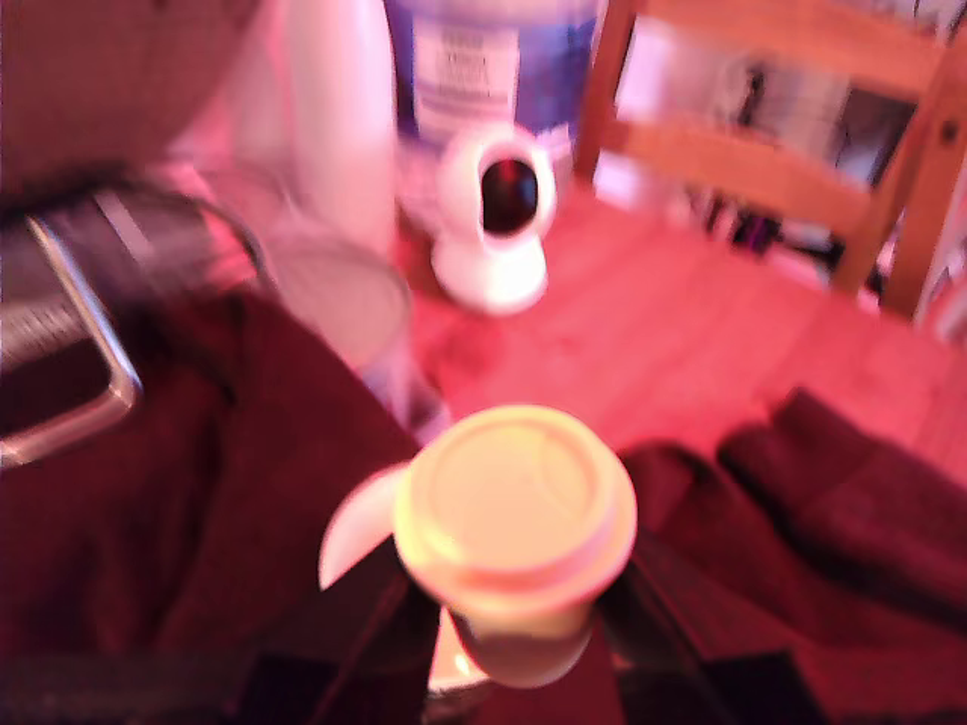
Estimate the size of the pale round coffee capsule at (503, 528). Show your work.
Actual size ≈ 3.3 cm
Endpoints: (430, 591), (603, 443)
Size in the image = √((603 - 430)² + (591 - 443)²) = 228 px
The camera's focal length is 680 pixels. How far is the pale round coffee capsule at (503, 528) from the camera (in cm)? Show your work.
Depth = focal length · actual size / size in the image = 680 · 3.3 / 228 = 9.8 cm
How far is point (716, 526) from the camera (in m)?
0.342
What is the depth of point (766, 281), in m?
0.538
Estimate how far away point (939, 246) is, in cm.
51.4
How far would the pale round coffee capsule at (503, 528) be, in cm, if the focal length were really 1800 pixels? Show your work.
Depth = focal length · actual size / size in the image = 1800 · 3.3 / 228 = 26.1 cm
